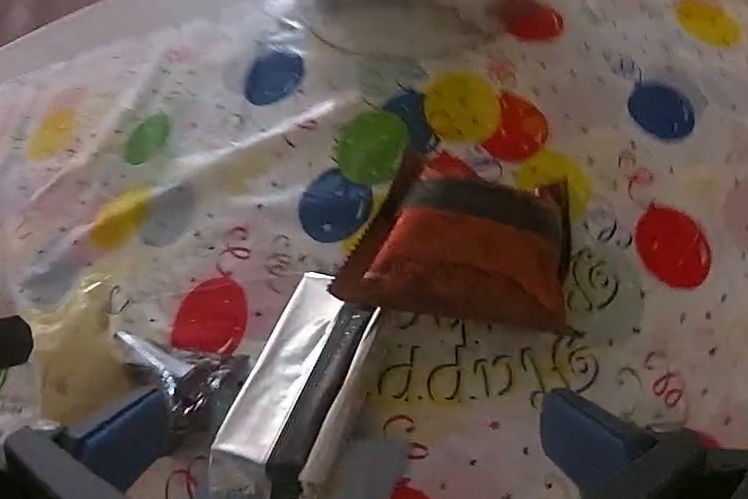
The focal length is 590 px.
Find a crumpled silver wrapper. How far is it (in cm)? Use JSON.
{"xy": [182, 374], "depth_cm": 26.3}
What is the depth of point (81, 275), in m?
0.333
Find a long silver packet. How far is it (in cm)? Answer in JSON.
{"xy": [291, 405], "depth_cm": 22.5}
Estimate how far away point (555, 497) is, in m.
0.215
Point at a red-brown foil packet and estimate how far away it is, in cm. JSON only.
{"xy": [464, 256], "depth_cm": 23.2}
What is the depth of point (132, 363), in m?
0.261
